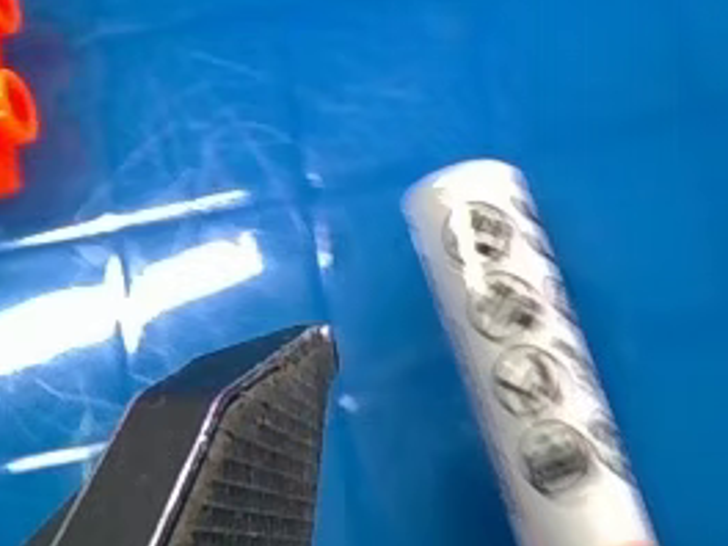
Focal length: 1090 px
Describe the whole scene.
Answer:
A white cylinder with a row of dark round marks along its side lies on a shiny blue surface. A dark gripper finger with a ridged face reaches in from the bottom, and part of an orange object shows at the upper left. Bright light reflects off the surface on the left.
If I'm looking through this camera, how far away is the spot at pixel column 707, row 89?
Answer:
~136 millimetres.
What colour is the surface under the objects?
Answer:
Blue
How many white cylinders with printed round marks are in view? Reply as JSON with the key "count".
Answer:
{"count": 1}
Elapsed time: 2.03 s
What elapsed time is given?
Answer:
The elapsed time given is 2.03 s.
What distance separates the spot at column 533, row 415 from the camera?
Answer:
~117 millimetres.
